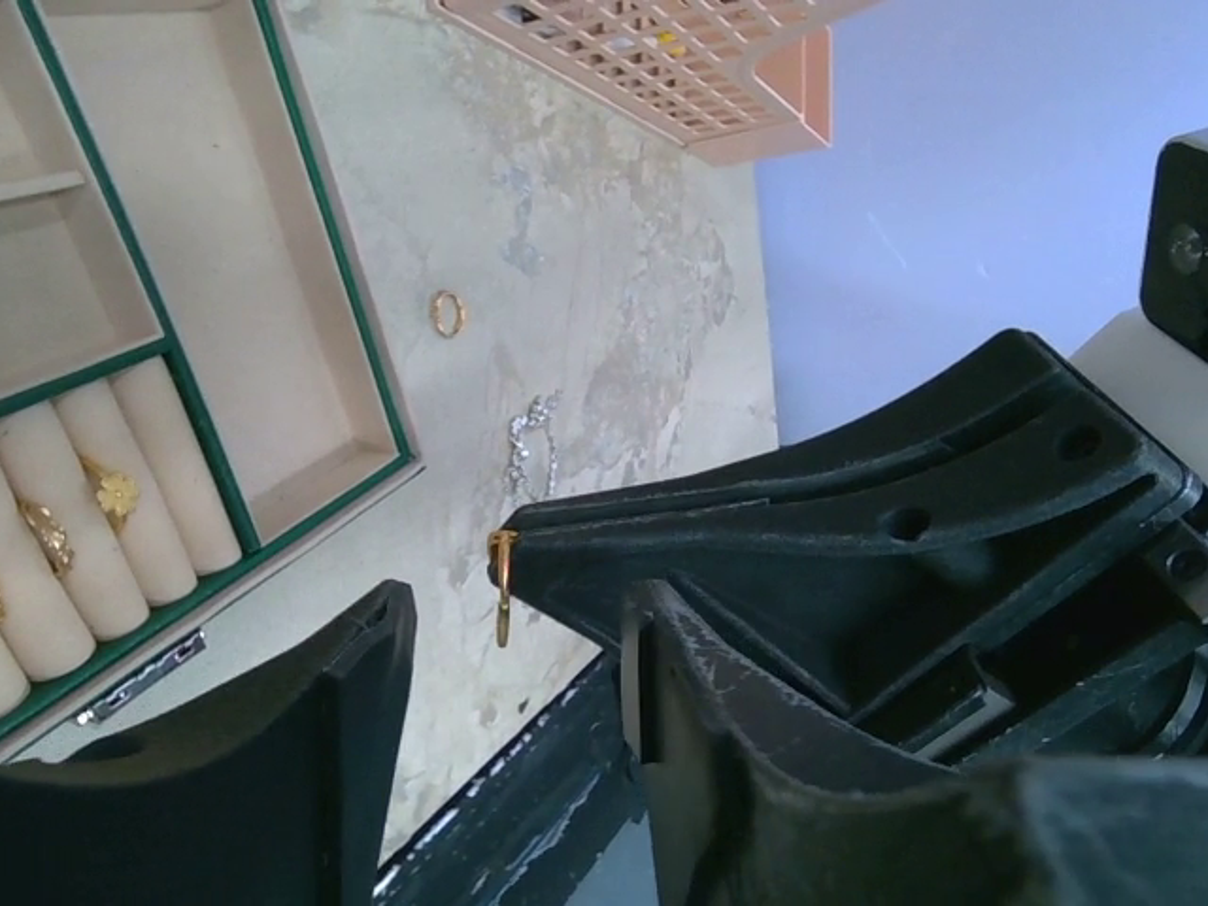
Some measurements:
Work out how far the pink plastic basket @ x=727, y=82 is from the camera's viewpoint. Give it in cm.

Roughly 46.9 cm.

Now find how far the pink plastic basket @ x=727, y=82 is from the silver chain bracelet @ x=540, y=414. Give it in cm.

Somewhere around 22.3 cm.

